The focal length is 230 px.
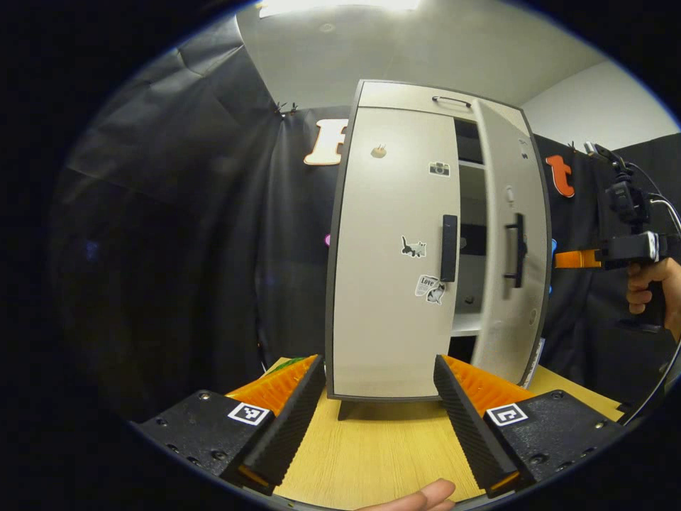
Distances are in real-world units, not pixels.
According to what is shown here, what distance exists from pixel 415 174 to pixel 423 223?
0.118 metres

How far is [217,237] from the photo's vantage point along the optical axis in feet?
2.040

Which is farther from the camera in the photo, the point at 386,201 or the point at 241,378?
the point at 241,378

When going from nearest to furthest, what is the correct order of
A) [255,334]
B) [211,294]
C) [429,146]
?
[429,146], [211,294], [255,334]

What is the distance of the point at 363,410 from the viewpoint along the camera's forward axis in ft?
1.686

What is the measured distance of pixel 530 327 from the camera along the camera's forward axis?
0.361 meters

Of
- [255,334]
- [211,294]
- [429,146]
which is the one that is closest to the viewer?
[429,146]

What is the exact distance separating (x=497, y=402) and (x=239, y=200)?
83.2 centimetres

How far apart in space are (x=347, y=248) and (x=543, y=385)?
0.892m

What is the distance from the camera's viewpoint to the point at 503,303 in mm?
356

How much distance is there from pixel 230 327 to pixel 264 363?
35.2 centimetres

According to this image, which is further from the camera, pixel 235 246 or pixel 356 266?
pixel 235 246

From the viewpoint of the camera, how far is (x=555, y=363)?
0.549 m

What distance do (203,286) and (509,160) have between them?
0.876m

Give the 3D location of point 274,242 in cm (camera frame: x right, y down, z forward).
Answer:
(-25.8, -5.8, 86.0)

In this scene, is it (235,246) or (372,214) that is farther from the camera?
(235,246)

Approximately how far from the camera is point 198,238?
0.539m

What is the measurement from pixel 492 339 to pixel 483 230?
0.473m

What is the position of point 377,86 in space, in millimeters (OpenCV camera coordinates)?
(71, -520, 447)

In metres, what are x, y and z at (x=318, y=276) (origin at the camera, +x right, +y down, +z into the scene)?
(-0.084, 0.087, 0.836)

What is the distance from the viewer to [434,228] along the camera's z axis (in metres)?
0.409

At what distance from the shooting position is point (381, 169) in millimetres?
427

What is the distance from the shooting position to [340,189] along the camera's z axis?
0.432 meters
